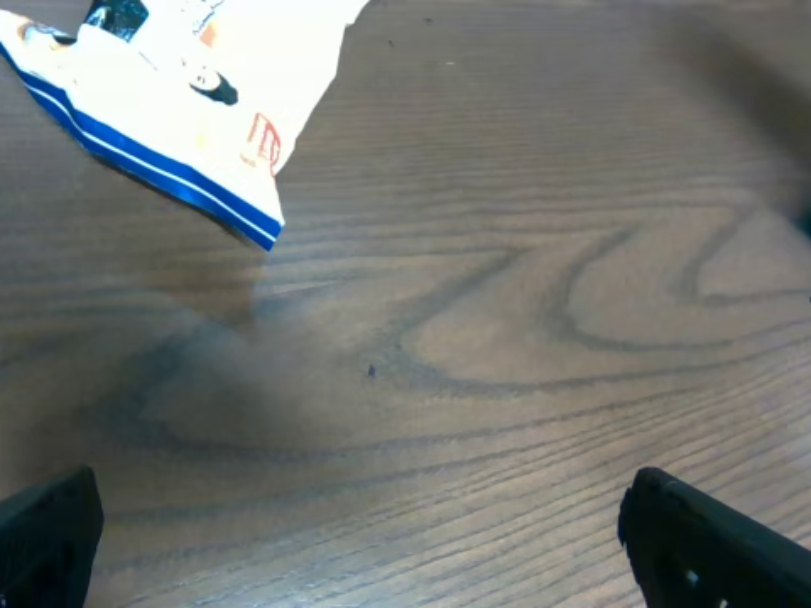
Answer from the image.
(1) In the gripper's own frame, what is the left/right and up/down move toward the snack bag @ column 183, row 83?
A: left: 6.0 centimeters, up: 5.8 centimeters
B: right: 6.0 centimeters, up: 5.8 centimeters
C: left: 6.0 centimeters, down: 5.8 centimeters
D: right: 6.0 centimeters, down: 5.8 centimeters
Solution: A: left: 6.0 centimeters, up: 5.8 centimeters
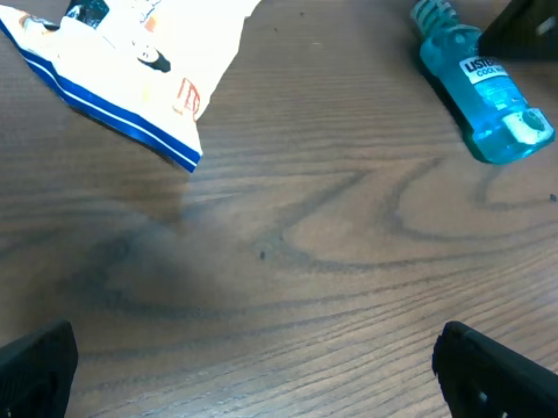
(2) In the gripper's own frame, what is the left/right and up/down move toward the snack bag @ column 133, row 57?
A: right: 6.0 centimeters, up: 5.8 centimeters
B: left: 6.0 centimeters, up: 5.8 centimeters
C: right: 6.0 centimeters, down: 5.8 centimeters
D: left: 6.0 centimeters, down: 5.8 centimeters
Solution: B: left: 6.0 centimeters, up: 5.8 centimeters
